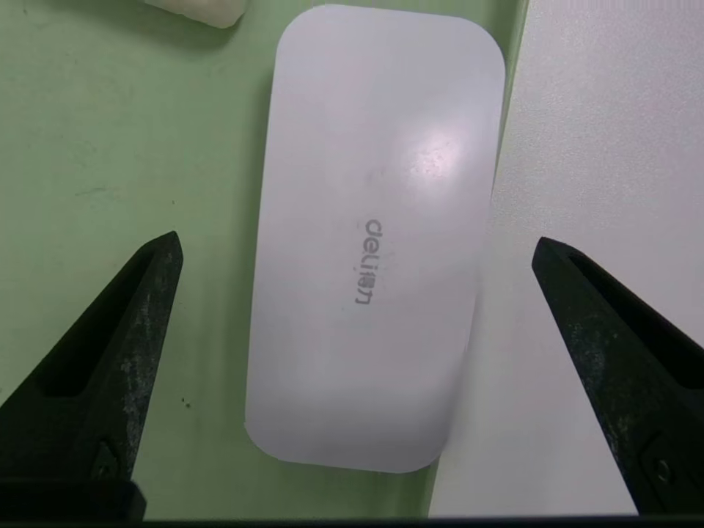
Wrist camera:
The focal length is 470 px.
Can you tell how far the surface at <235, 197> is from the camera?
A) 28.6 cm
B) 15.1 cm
B
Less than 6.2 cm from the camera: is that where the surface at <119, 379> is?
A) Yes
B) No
B
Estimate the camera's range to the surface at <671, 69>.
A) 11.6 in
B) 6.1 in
B
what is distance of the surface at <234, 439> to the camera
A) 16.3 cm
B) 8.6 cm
A
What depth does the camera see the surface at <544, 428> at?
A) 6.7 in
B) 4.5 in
A
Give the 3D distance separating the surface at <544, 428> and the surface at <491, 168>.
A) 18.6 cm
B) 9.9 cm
B
